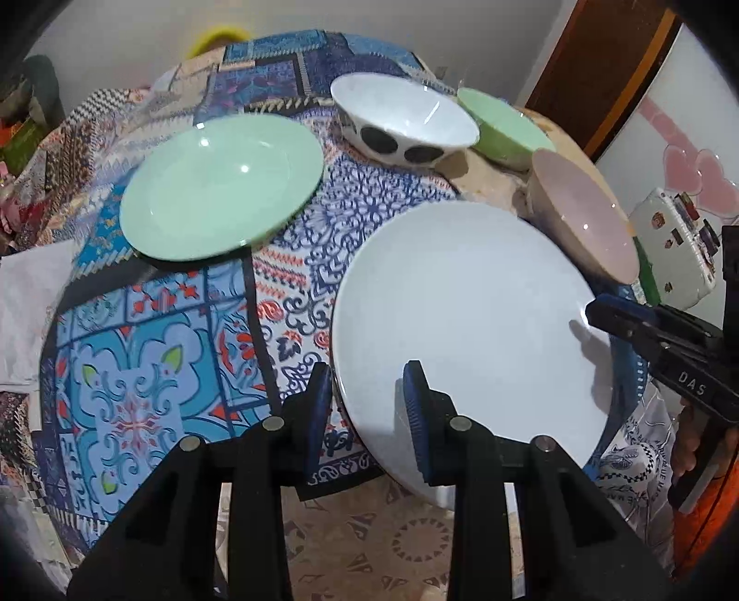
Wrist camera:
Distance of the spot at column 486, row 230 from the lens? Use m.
0.175
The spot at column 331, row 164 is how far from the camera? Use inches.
8.5
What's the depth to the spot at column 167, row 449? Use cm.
11.4
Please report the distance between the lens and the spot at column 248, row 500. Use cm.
4.8
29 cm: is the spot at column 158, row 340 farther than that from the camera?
No
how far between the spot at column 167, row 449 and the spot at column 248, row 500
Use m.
0.117
